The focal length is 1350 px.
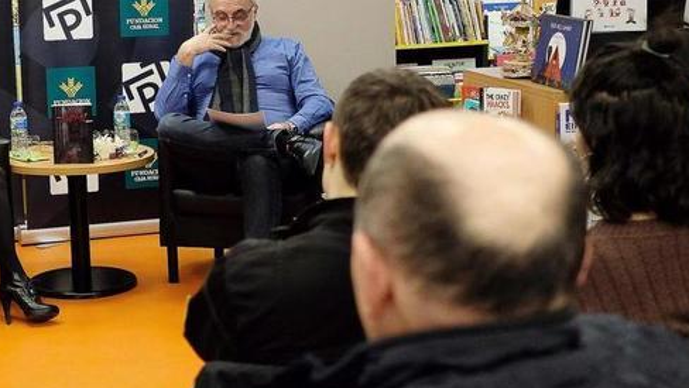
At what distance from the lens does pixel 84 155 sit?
5.95 m

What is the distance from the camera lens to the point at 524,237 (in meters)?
1.27

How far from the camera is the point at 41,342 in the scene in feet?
17.8

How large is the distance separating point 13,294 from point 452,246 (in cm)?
466

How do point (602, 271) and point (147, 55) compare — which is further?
point (147, 55)

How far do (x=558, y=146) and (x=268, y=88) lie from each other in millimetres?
4880

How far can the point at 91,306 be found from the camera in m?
5.92

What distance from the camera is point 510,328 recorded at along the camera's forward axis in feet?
4.15

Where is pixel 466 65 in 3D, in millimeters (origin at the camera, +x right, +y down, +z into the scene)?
(760, -803, 8510)

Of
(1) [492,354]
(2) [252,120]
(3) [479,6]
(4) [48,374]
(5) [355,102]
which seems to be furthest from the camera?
(3) [479,6]

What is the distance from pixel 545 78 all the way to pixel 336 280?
10.7 feet

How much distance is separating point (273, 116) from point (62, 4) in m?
1.43

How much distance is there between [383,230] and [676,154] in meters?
1.33

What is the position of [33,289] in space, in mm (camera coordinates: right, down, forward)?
(-1356, 420, 5819)

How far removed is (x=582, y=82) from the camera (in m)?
2.59

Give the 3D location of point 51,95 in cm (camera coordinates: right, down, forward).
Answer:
(-151, -51, 685)

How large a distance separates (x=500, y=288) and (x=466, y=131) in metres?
0.15

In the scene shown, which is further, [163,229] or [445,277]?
[163,229]

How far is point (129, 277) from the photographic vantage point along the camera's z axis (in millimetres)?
6296

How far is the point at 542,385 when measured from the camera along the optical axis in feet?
4.08

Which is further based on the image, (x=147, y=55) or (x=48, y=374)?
(x=147, y=55)

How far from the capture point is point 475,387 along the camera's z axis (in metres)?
1.23

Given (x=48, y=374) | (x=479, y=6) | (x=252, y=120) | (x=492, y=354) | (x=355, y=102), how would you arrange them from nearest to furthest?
(x=492, y=354) → (x=355, y=102) → (x=48, y=374) → (x=252, y=120) → (x=479, y=6)
